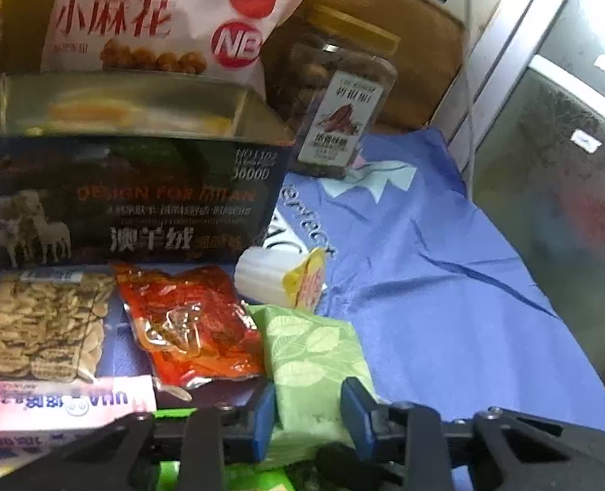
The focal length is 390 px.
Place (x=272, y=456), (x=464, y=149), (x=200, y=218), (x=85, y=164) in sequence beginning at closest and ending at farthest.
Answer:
1. (x=272, y=456)
2. (x=85, y=164)
3. (x=200, y=218)
4. (x=464, y=149)

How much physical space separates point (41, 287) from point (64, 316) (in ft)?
0.100

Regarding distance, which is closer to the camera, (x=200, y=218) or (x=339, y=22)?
(x=200, y=218)

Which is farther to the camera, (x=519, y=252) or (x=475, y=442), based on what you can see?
(x=519, y=252)

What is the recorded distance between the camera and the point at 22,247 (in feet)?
0.594

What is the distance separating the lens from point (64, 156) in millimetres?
166

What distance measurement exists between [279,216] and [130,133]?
161 millimetres

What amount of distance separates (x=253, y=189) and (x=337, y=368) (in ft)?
0.379

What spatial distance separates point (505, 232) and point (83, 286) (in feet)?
1.748

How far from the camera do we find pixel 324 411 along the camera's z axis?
0.465 ft

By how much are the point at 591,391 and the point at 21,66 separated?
627mm

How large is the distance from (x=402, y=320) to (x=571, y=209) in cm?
35.5

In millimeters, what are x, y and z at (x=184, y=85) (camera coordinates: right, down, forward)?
(-88, -123, 270)

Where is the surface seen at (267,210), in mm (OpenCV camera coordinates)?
(-22, -22, 244)

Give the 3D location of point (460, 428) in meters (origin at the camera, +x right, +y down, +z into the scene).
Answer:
(0.041, 0.047, 0.087)

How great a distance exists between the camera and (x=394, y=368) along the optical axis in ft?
0.741

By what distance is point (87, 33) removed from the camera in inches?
9.42

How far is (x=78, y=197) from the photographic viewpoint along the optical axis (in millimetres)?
182

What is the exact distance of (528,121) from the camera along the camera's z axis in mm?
475

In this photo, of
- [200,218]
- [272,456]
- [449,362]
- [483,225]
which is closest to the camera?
[272,456]

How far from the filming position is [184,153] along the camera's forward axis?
0.636 ft

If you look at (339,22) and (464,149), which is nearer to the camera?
(339,22)

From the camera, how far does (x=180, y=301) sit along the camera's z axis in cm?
19.7
